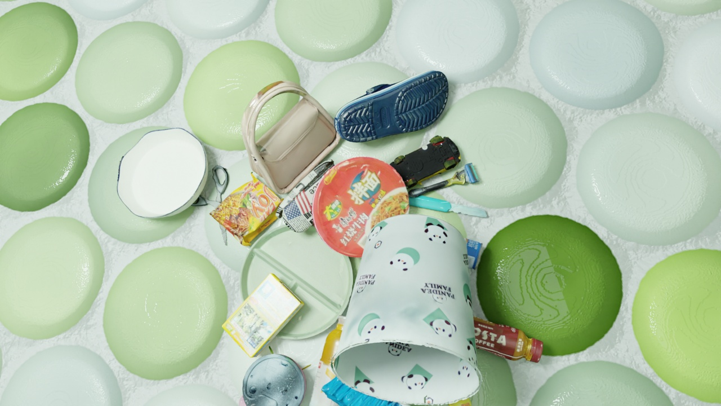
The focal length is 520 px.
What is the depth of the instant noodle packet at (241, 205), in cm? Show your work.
Edge pixels: (227, 231), (270, 188)
Real size across the view ~ 12.5 cm
Size in the image = sqrt((270 - 227)**2 + (231 - 188)**2) = 61 px
Depth = focal length * real size / size in the image = 520 * 12.5 / 61 = 106.6 cm
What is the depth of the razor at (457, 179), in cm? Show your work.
Edge pixels: (409, 191), (477, 175)
Real size across the view ~ 14.1 cm
Size in the image = sqrt((477 - 409)**2 + (191 - 175)**2) = 70 px
Depth = focal length * real size / size in the image = 520 * 14.1 / 70 = 104.7 cm
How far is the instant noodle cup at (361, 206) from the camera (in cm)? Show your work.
Edge pixels: (320, 237), (394, 168)
Real size across the view ~ 19.6 cm
Size in the image = sqrt((394 - 320)**2 + (237 - 168)**2) = 101 px
Depth = focal length * real size / size in the image = 520 * 19.6 / 101 = 100.9 cm
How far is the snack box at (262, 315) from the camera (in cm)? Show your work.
Edge pixels: (288, 288), (236, 343)
Real size across the view ~ 14.5 cm
Size in the image = sqrt((288 - 236)**2 + (343 - 288)**2) = 76 px
Depth = focal length * real size / size in the image = 520 * 14.5 / 76 = 99.2 cm
